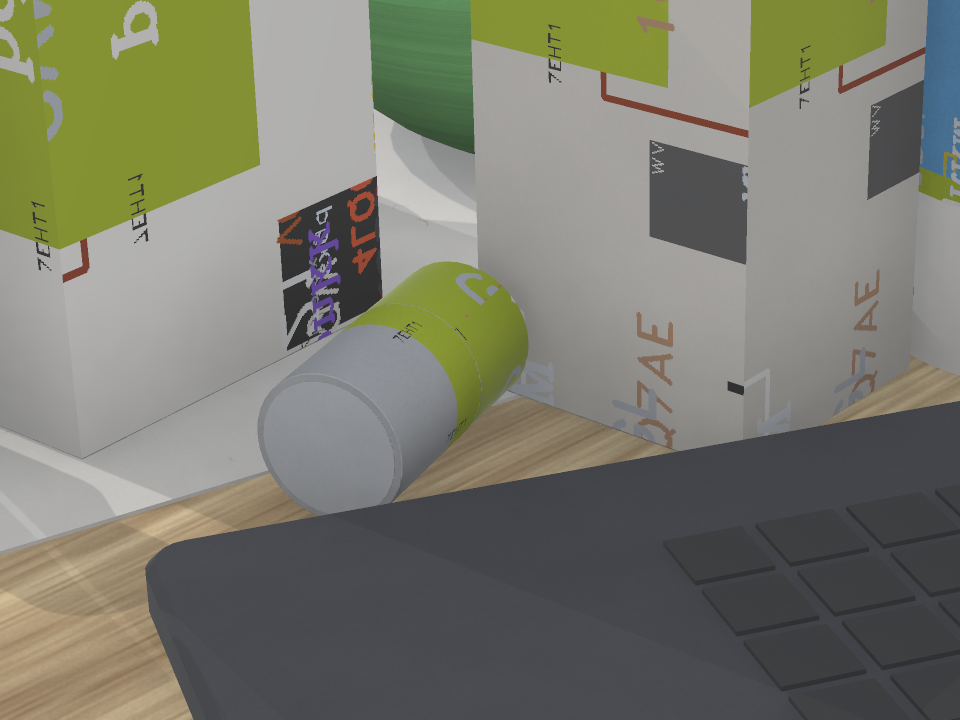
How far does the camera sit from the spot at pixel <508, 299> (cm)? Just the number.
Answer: 54.5
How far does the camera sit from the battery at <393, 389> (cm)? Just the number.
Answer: 50.3
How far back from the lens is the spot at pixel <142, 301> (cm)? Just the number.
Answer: 54.2
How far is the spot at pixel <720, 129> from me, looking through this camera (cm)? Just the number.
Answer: 49.8
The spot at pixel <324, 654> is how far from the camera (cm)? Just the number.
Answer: 44.7
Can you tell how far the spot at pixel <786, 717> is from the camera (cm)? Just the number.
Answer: 42.5
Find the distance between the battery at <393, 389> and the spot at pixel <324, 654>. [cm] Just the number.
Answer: 7.3
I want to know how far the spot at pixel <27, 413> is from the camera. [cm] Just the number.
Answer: 54.7
